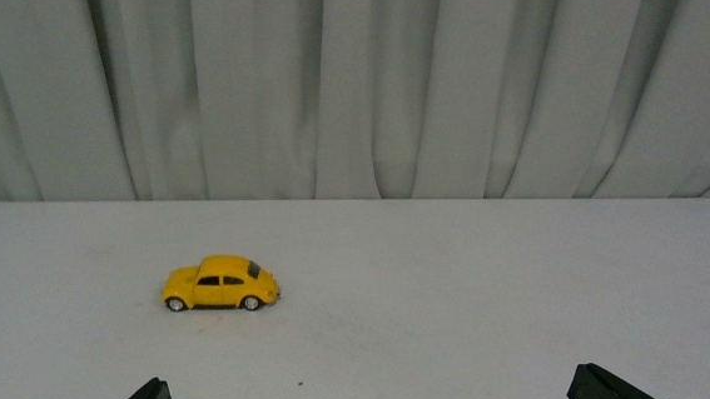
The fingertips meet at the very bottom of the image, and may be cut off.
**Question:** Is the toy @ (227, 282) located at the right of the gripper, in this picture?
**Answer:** No.

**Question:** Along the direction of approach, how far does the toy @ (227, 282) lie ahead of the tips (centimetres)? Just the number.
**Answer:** 33.2

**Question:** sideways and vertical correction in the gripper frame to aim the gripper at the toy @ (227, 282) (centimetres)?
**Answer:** left by 8.8, down by 18.0

